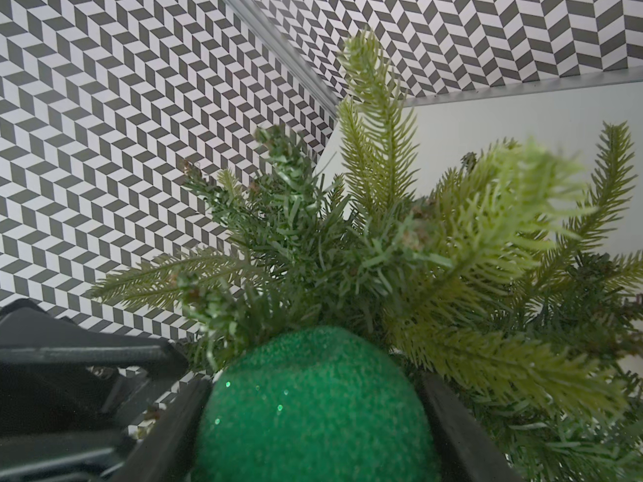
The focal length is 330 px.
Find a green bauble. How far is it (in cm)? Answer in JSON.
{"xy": [313, 420], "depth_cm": 6.5}
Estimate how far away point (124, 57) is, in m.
0.587
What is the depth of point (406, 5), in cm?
49.4
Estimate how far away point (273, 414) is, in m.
0.067
